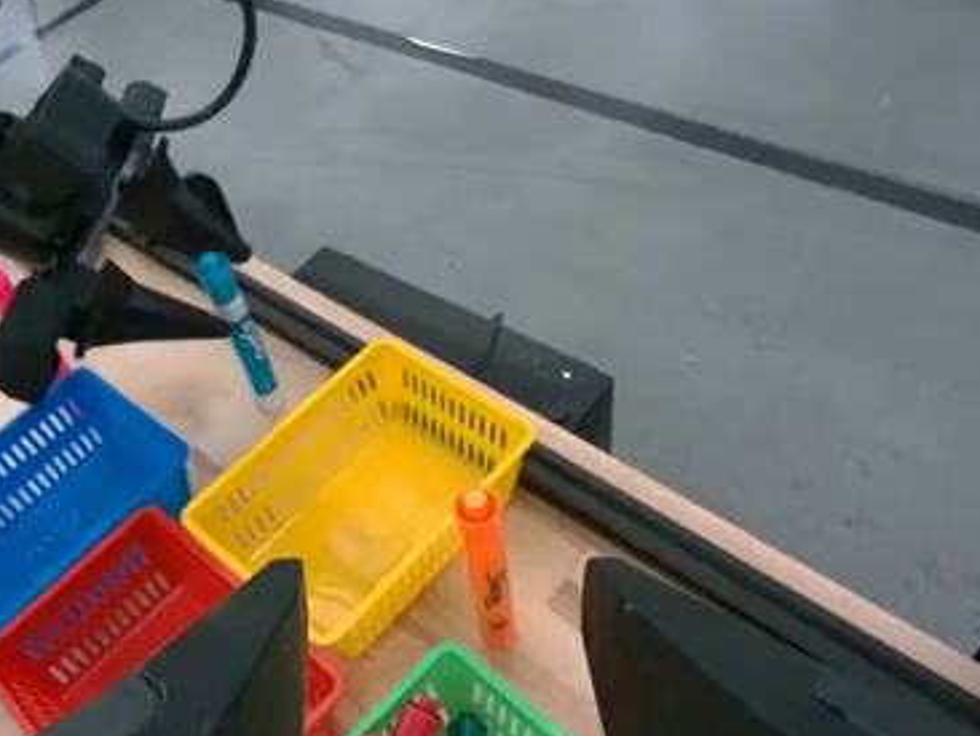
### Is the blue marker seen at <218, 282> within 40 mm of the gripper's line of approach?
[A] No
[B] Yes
A

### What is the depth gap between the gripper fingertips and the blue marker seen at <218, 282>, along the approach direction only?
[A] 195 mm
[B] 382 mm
B

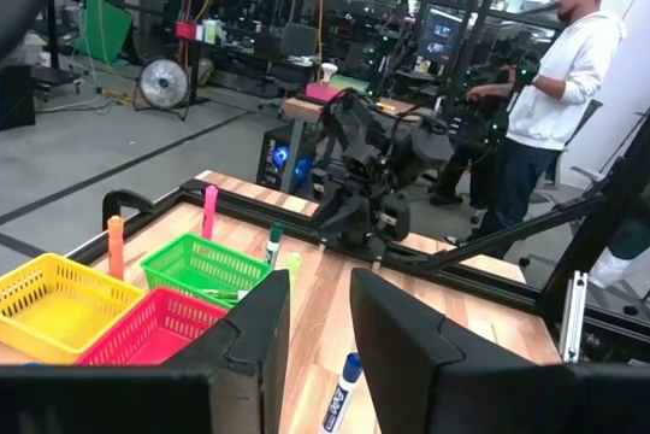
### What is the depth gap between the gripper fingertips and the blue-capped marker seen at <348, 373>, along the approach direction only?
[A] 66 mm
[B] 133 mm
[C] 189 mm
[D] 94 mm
C

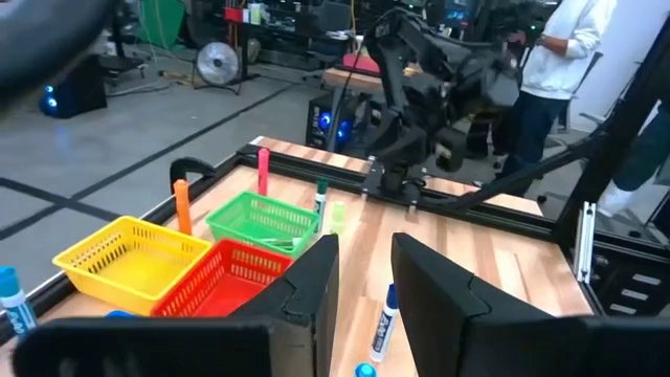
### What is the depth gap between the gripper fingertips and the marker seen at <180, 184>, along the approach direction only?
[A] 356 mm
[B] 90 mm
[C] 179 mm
A

